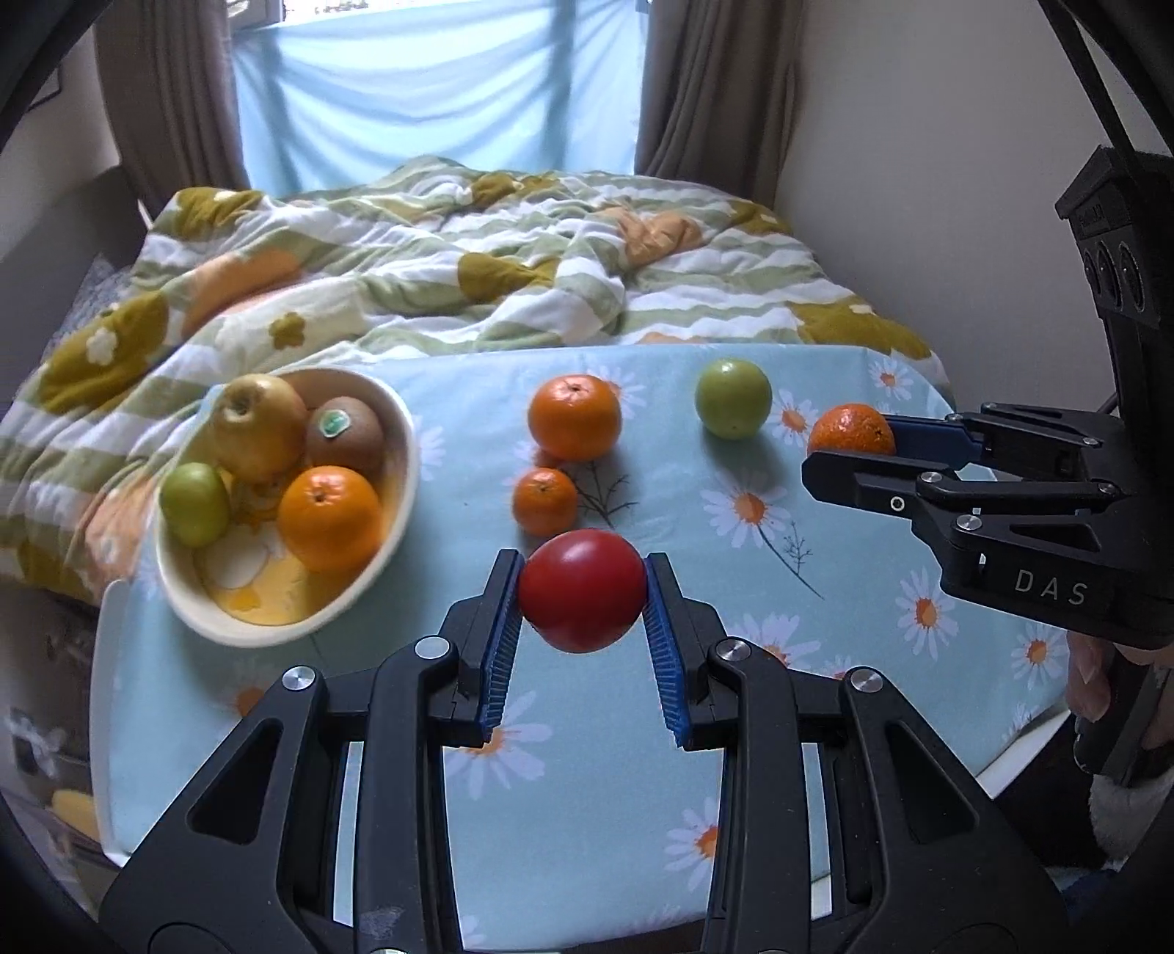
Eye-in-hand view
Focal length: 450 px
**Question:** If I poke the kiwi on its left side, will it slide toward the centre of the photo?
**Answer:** yes

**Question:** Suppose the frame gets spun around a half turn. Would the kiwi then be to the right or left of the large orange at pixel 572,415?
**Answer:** right

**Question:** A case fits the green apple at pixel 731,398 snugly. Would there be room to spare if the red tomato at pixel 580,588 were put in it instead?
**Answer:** yes

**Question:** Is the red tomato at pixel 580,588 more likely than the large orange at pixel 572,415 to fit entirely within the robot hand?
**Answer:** yes

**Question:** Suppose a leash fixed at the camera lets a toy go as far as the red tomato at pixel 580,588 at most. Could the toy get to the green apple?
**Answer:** no

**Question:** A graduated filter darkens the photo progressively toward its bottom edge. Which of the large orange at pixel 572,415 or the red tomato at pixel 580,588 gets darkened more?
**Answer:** the red tomato

